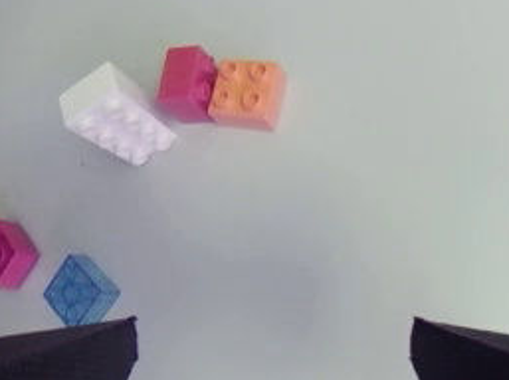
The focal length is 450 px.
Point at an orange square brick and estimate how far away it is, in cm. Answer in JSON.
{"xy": [246, 99], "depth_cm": 21.3}
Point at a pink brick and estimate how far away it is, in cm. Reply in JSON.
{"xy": [4, 254], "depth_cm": 23.6}
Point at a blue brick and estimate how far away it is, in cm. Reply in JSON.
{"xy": [84, 293], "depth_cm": 21.8}
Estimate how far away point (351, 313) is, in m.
0.203
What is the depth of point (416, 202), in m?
0.204
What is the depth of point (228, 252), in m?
0.222
